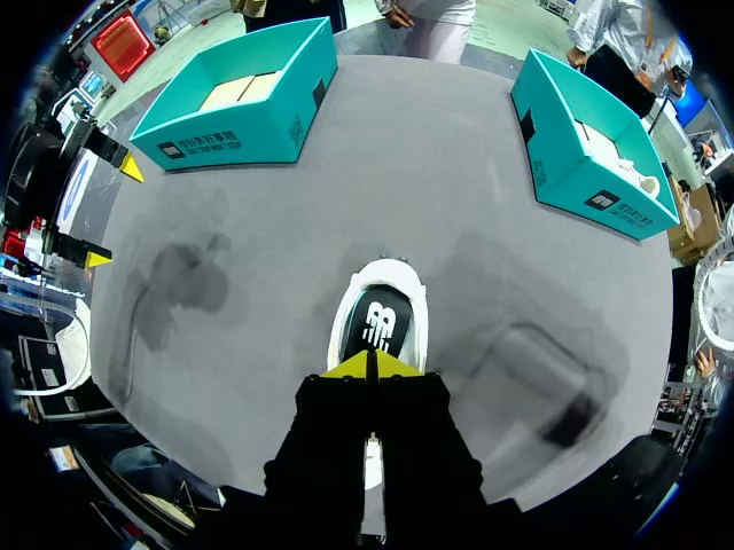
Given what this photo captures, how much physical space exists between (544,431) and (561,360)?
12.4 centimetres

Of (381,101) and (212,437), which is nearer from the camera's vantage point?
(212,437)

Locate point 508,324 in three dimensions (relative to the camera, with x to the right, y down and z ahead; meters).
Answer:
(0.188, 0.084, 0.290)

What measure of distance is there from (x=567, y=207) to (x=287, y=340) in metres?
0.489

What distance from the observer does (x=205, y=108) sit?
0.415 metres

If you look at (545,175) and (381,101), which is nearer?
(545,175)

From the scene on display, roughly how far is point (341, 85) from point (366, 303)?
0.441 meters

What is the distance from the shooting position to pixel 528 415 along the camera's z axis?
25.7 centimetres

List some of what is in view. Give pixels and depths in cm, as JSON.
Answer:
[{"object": "dark insole", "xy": [379, 328], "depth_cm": 23.7}]

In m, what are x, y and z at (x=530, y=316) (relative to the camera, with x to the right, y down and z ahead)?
(0.228, 0.076, 0.291)

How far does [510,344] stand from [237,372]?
0.390 metres

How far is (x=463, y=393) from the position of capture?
0.274m

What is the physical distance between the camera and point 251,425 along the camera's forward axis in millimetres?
269

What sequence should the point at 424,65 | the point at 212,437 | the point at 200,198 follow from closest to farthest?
1. the point at 212,437
2. the point at 200,198
3. the point at 424,65

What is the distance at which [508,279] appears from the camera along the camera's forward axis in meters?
0.304

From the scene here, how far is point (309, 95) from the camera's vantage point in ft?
1.071

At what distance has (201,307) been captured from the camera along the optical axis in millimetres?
311

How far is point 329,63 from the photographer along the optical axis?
14.40 inches
